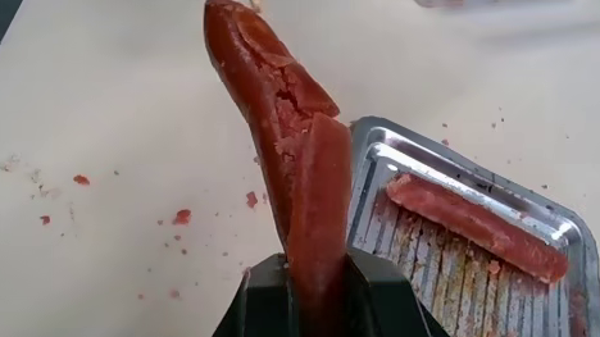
(1) What's the overall length of the sausage near x=440, y=205 in inches?
Solution: 3.6
(2) Do you know how wide the sausage near x=440, y=205 is in inches?
Solution: 0.6
